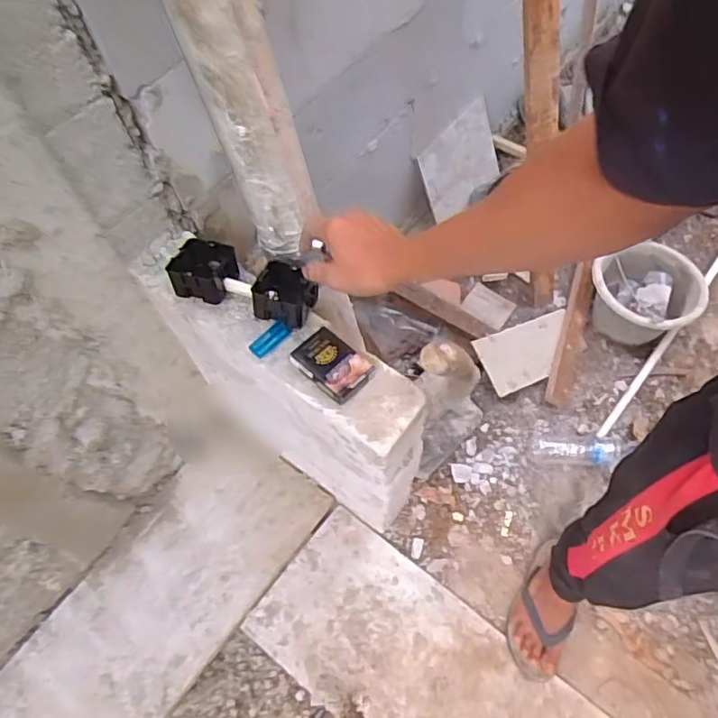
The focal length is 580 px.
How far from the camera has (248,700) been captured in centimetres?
107.4

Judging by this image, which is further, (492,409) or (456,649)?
(492,409)

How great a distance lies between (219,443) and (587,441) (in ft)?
2.62

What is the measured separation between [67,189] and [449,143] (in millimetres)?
974

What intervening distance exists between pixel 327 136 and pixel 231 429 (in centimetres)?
60.3

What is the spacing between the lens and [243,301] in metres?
0.75

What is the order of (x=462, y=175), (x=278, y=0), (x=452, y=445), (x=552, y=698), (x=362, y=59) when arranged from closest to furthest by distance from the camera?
(x=278, y=0), (x=362, y=59), (x=552, y=698), (x=452, y=445), (x=462, y=175)

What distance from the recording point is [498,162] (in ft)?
5.15

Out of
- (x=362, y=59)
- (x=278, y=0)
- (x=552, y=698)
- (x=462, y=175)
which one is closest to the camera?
(x=278, y=0)

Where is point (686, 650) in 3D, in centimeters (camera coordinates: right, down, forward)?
(61.7, 54.9, 109.7)

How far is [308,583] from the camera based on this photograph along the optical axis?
1.14 m

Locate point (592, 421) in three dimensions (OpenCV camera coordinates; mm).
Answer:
(525, 141, 1314)

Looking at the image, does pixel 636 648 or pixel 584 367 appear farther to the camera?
pixel 584 367

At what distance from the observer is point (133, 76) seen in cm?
64.1

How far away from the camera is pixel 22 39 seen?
52.5 cm

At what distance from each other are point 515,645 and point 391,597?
0.804 feet

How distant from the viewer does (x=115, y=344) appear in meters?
0.86

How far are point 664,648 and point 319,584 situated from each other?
26.13 inches

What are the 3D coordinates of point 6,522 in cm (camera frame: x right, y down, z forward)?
(-52.6, 24.4, 87.1)

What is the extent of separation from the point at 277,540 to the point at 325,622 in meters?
0.18

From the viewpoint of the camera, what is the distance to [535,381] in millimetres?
1338

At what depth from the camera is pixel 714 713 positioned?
1051mm

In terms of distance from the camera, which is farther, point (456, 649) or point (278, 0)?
point (456, 649)
